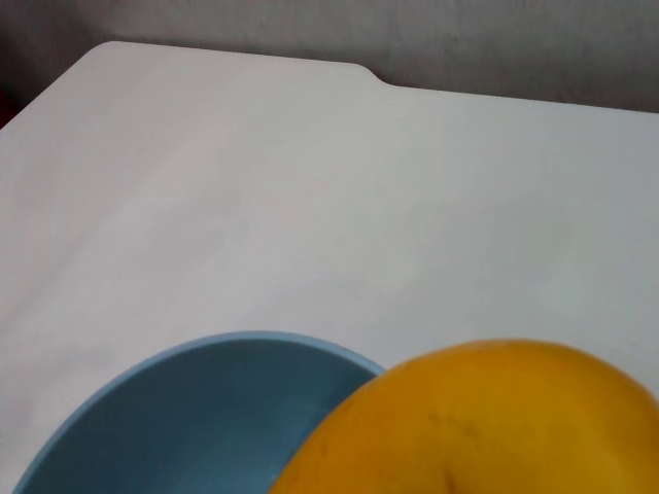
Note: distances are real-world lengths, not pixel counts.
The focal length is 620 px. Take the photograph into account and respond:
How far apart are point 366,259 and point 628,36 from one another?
0.24 meters

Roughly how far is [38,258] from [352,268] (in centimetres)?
29.5

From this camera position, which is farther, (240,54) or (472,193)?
(240,54)

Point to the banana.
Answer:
[494,421]

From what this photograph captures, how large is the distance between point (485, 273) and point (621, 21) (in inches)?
8.03

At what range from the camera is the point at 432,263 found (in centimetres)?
40.8

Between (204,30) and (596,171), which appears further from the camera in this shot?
(204,30)

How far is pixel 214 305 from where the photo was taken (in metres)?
0.45

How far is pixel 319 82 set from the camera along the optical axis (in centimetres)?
58.6

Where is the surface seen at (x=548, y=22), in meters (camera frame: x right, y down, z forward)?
(0.154, -0.165, 0.459)

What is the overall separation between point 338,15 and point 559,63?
0.19 metres

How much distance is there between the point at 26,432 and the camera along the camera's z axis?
42.6 centimetres

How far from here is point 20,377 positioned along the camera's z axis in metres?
0.46

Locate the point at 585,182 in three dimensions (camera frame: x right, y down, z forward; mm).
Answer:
(164, -43, 414)

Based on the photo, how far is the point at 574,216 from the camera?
0.40 m

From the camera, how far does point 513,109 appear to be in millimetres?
480

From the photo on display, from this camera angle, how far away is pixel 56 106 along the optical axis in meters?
0.72

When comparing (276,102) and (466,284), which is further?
(276,102)
